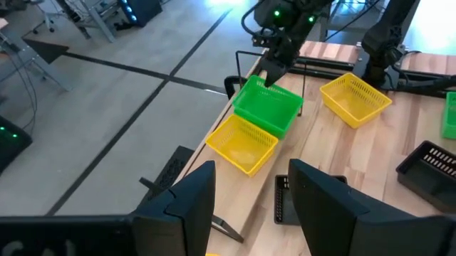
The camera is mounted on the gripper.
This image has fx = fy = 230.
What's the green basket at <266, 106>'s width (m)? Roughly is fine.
Width-wise, the green basket at <266, 106> comes in at 0.16 meters.
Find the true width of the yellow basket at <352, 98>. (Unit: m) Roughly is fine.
From the image, the width of the yellow basket at <352, 98> is estimated at 0.16 meters.
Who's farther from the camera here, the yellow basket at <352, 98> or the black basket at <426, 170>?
Of the yellow basket at <352, 98> and the black basket at <426, 170>, the one farther from the camera is the yellow basket.
